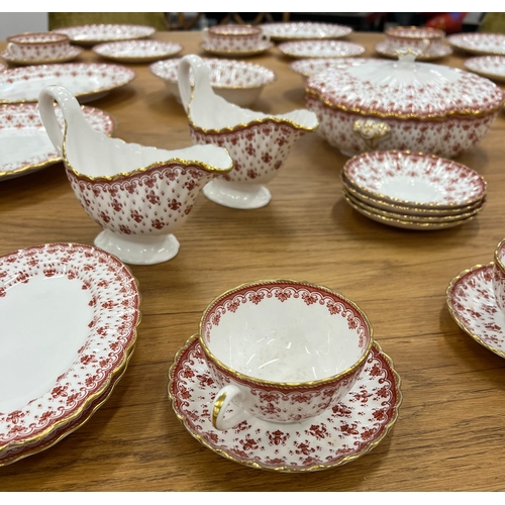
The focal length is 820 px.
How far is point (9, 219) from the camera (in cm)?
72.0
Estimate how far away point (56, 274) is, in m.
0.62
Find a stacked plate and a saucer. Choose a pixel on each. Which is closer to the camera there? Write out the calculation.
Stacked plate: at (412, 190), depth ≈ 75.5 cm
Saucer: at (289, 438), depth ≈ 50.8 cm
Comparison: 50.8 < 75.5
Answer: saucer
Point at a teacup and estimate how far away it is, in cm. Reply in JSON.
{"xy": [282, 350], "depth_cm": 56.4}
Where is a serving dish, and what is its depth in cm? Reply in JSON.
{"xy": [222, 79], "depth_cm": 106.7}
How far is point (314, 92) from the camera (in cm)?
84.7
